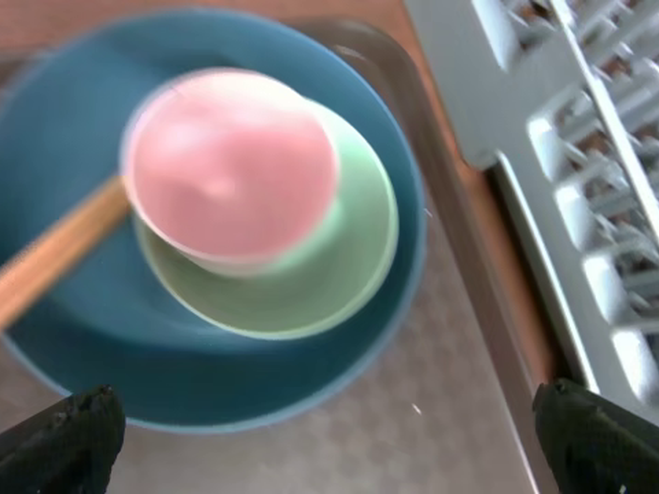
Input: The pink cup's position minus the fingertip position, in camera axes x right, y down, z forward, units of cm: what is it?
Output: (-3.6, -6.9, 7.7)
